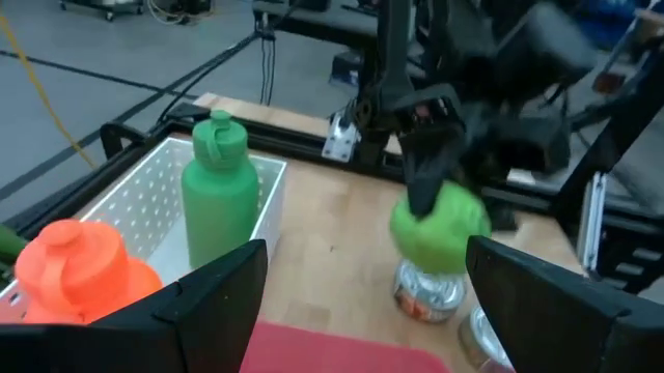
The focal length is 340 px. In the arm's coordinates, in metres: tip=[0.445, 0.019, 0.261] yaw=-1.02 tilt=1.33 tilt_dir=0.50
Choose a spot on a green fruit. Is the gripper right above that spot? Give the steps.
Green fruit: pixel (432, 237)
Going straight down, the gripper lands: below the image
Offset right in the image ~ 0.072 m
Offset up in the image ~ 0.096 m
Image right, in the arm's axes = (cos(yaw), sin(yaw)) = (cos(-1.02), sin(-1.02)) = (0.523, -0.852)
Image up, in the arm's axes = (-sin(yaw), cos(yaw)) = (0.852, 0.523)
Move = offset right * image right + offset up * image up = 0.072 * (0.523, -0.852) + 0.096 * (0.852, 0.523) = (0.119, -0.011) m
Goal = tip + move = (0.445, 0.019) + (0.119, -0.011) = (0.564, 0.008) m
Length of the move = sqrt(0.119**2 + (-0.011)**2) = 0.120 m
Lined up (within 0.02 m)? 0.120 >= 0.02, so no
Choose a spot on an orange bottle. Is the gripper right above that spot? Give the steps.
Orange bottle: pixel (81, 279)
Going straight down, the gripper lands: below the image
Offset right in the image ~ -0.124 m
Offset up in the image ~ 0.031 m
Image right, in the arm's axes = (cos(yaw), sin(yaw)) = (cos(-1.02), sin(-1.02)) = (0.523, -0.852)
Image up, in the arm's axes = (-sin(yaw), cos(yaw)) = (0.852, 0.523)
Move = offset right * image right + offset up * image up = -0.124 * (0.523, -0.852) + 0.031 * (0.852, 0.523) = (-0.038, 0.122) m
Goal = tip + move = (0.445, 0.019) + (-0.038, 0.122) = (0.407, 0.141) m
Length of the move = sqrt((-0.038)**2 + 0.122**2) = 0.128 m
Lined up (within 0.02 m)? 0.128 >= 0.02, so no
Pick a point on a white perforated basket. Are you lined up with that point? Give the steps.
White perforated basket: pixel (137, 205)
Going straight down, the gripper lands: below the image
Offset right in the image ~ -0.185 m
Offset up in the image ~ 0.193 m
Image right, in the arm's axes = (cos(yaw), sin(yaw)) = (cos(-1.02), sin(-1.02)) = (0.523, -0.852)
Image up, in the arm's axes = (-sin(yaw), cos(yaw)) = (0.852, 0.523)
Move = offset right * image right + offset up * image up = -0.185 * (0.523, -0.852) + 0.193 * (0.852, 0.523) = (0.068, 0.259) m
Goal = tip + move = (0.445, 0.019) + (0.068, 0.259) = (0.513, 0.278) m
Length of the move = sqrt(0.068**2 + 0.259**2) = 0.268 m
Lined up (within 0.02 m)? 0.268 >= 0.02, so no
